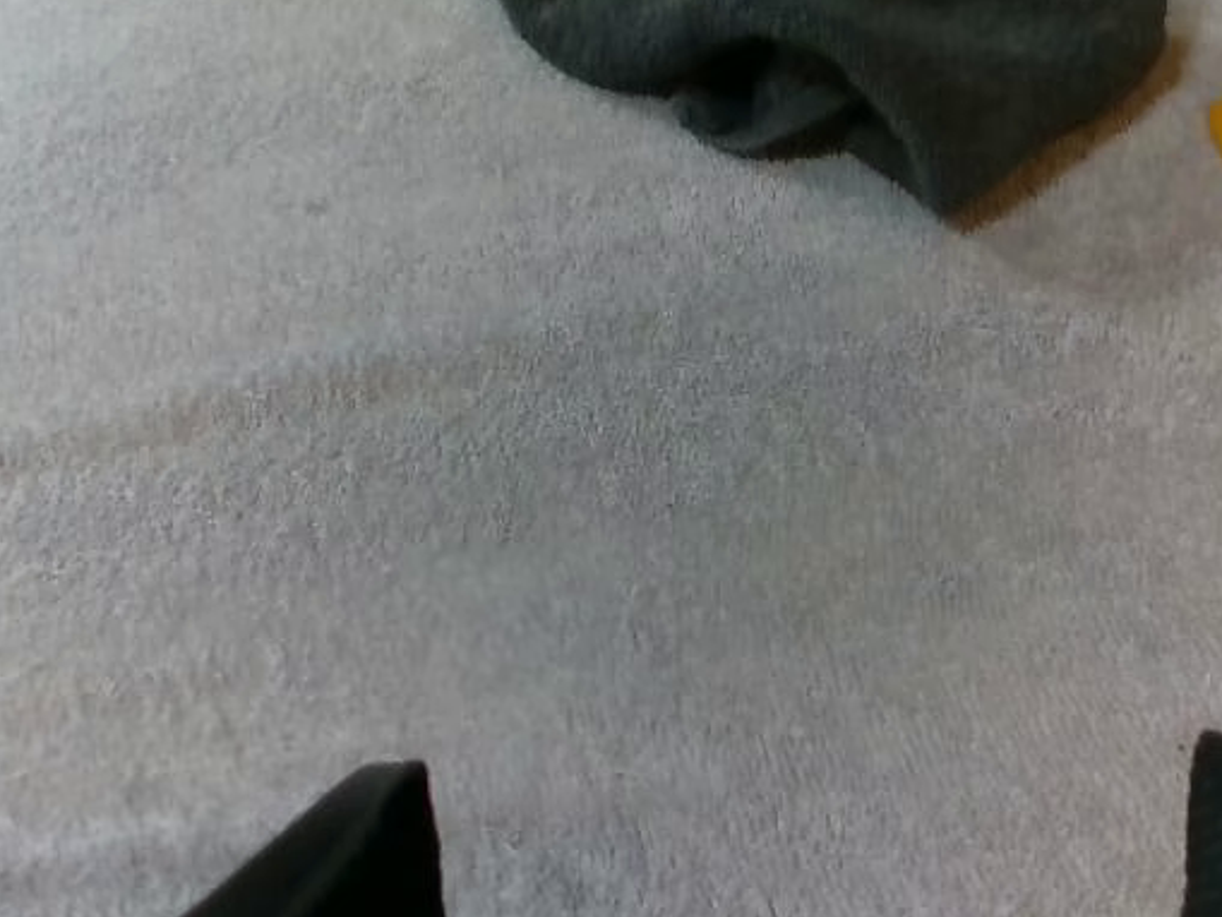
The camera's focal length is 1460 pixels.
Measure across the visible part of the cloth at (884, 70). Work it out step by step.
Real size ≈ 17.9 cm
Edges: (567, 70), (1146, 70)
Apparent size = 1146 − 567 = 579 px
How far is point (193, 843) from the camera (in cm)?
32.0
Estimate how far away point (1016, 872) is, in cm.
28.4
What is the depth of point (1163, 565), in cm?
32.1
